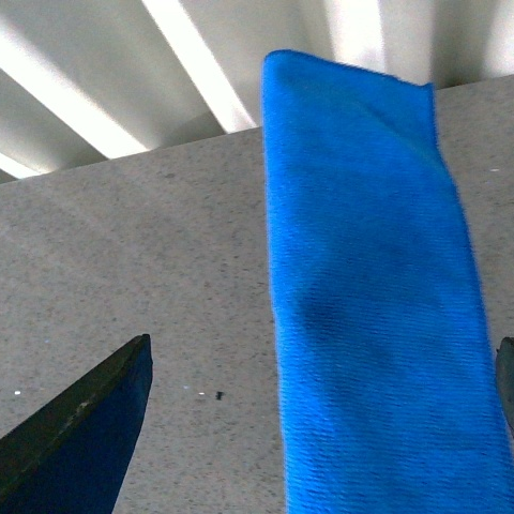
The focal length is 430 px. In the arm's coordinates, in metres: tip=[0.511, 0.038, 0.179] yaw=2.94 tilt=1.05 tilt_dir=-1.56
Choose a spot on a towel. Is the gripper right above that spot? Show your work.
Towel: pixel (392, 414)
Spot straight below the gripper: (375, 420)
Error right in the picture ≈ 0.007 m
Error up in the picture ≈ 0.004 m
Picture right, in the arm's axes = (cos(yaw), sin(yaw)) = (cos(2.94), sin(2.94)) = (-0.980, 0.200)
Picture up, in the arm's axes = (-sin(yaw), cos(yaw)) = (-0.200, -0.980)
Move = error right * picture right + error up * picture up = 0.007 * (-0.980, 0.200) + 0.004 * (-0.200, -0.980) = (-0.008, -0.003) m
New position = tip + move = (0.511, 0.038) + (-0.008, -0.003) = (0.503, 0.035) m
Length of the move = sqrt((-0.008)^2 + (-0.003)^2) = 0.009 m
Lined up (within 0.02 m)? 0.009 < 0.02, so yes
